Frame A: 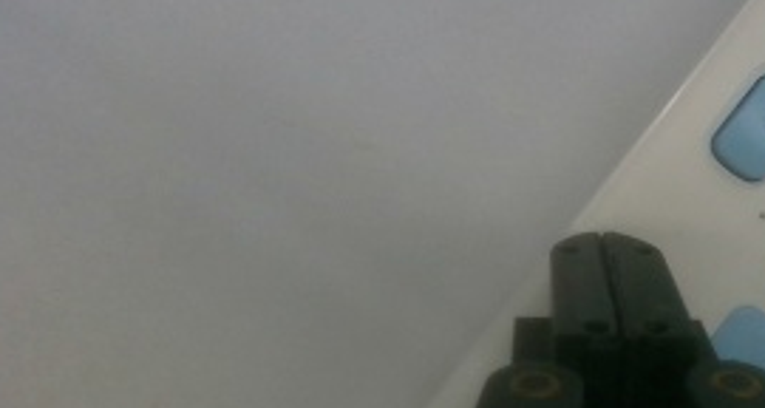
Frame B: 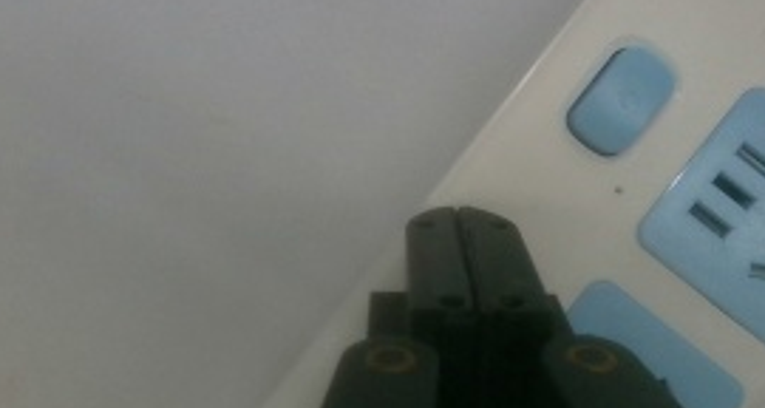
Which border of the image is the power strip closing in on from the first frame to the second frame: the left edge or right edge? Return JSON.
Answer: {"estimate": "left edge"}
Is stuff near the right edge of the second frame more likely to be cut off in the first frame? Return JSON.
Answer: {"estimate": "yes"}
